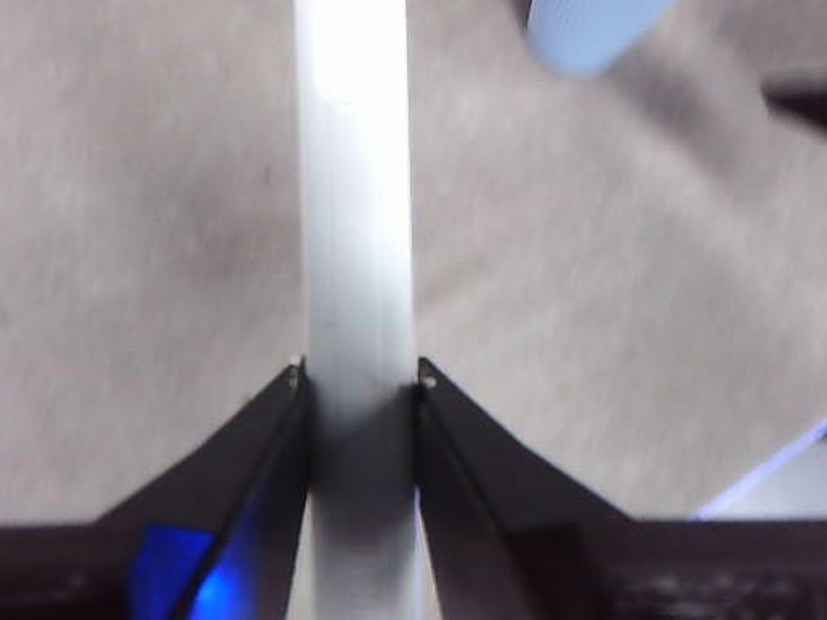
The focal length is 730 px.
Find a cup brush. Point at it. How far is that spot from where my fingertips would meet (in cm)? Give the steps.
Where the fingertips would meet: at (360, 383), depth ≈ 13.3 cm
Cup brush: at (355, 172), depth ≈ 11.5 cm
Ahead = object depth − fingertip depth = 11.5 − 13.3 = -1.8 cm
Right of the fingertips ≈ -0.1 cm
Down from the fingertips ≈ -3.7 cm
Total distance = √(ahead² + right² + down²) = √((-1.8)² + (-0.1)² + (-3.7)²) = 4.1 cm
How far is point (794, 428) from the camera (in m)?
0.357
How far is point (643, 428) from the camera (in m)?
0.353
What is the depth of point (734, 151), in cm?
41.2
